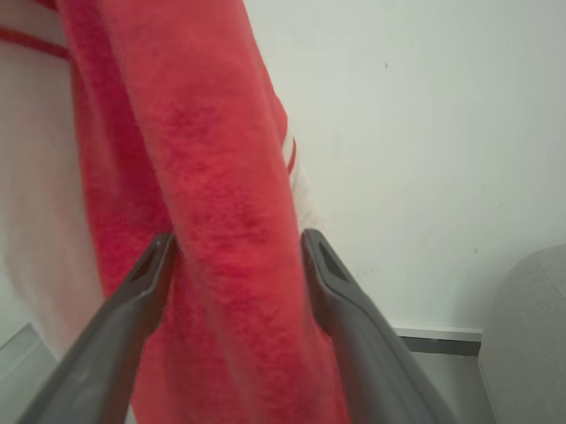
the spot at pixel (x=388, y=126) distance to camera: 541 millimetres.
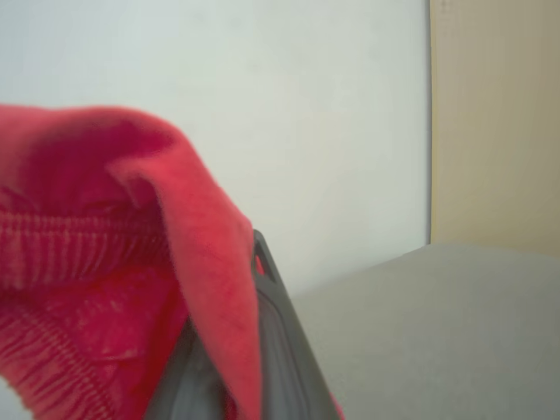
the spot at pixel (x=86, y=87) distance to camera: 482 millimetres.
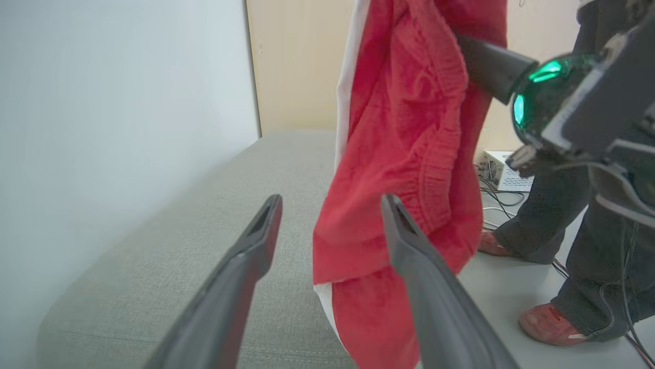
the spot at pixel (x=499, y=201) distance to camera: 1265 millimetres.
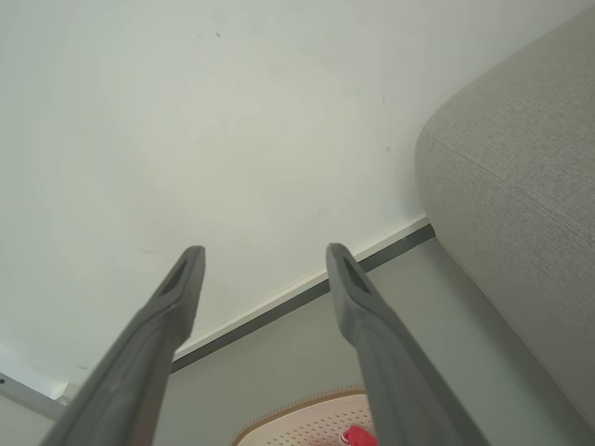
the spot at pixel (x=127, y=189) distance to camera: 582 millimetres.
